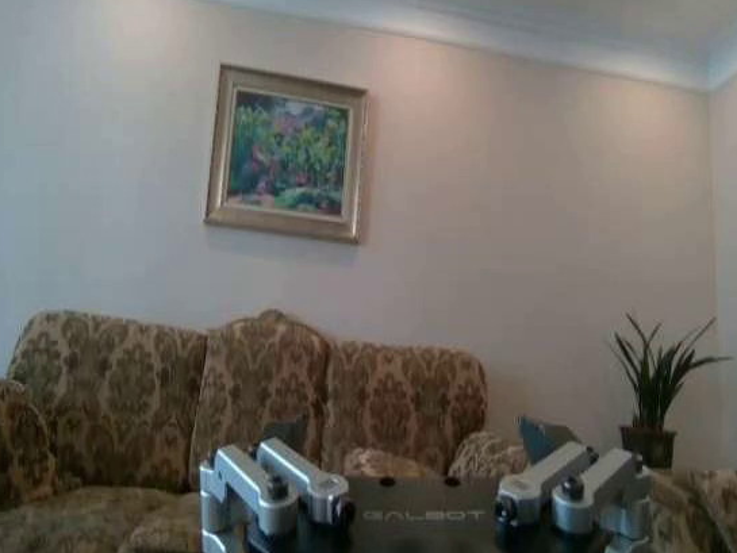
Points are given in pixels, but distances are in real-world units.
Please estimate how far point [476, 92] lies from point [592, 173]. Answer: 0.78 metres
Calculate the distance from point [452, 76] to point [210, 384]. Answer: 1.80 metres
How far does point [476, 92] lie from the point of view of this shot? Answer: 2.54 metres
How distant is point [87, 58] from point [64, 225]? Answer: 0.67 metres
